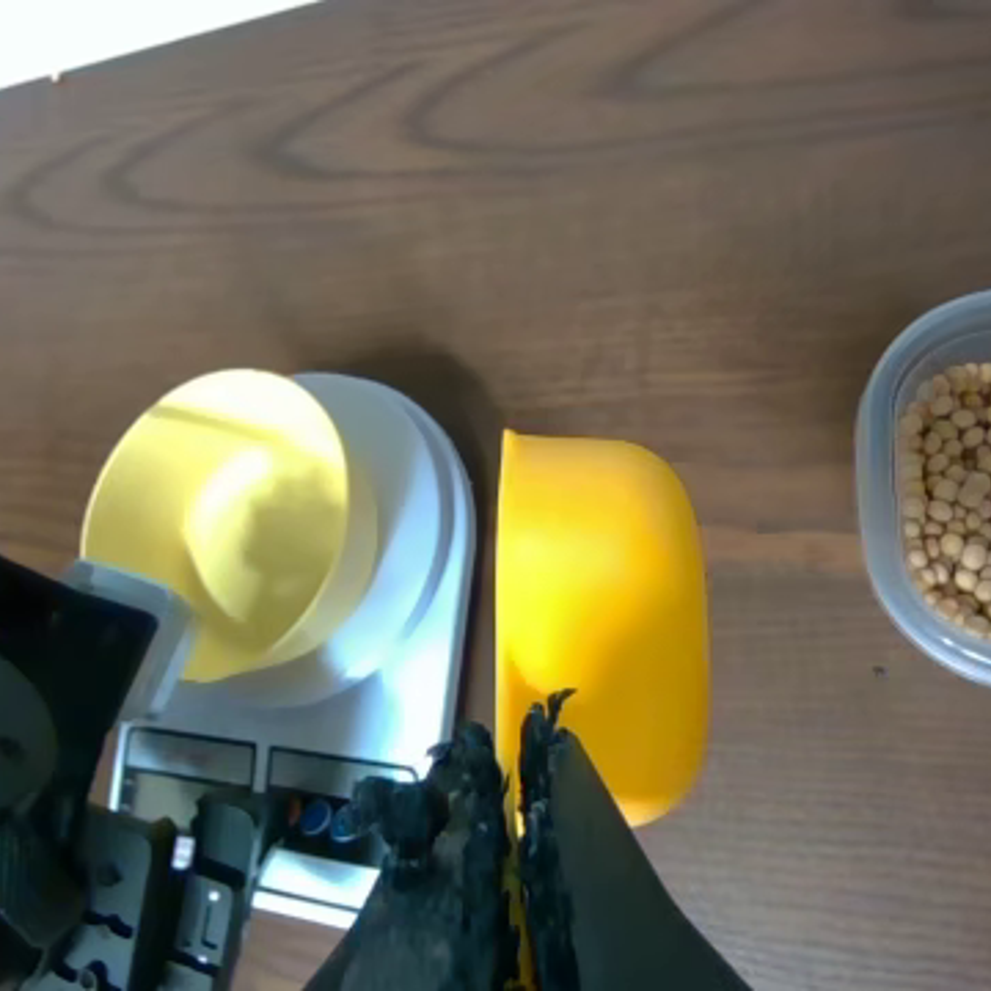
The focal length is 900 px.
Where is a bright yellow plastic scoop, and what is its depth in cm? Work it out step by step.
Location: (598, 579)
Edge pixels: (496, 629), (706, 629)
Span in the image = 706 - 496 = 210 px
True span ≈ 2.7 cm
Distance from the camera = focal length × true span / span in the image = 900 × 2.7 / 210 = 11.6 cm
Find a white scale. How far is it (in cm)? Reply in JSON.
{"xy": [337, 717], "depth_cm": 35.2}
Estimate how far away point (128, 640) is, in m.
0.267
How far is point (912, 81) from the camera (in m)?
0.373
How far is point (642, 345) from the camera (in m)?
0.380
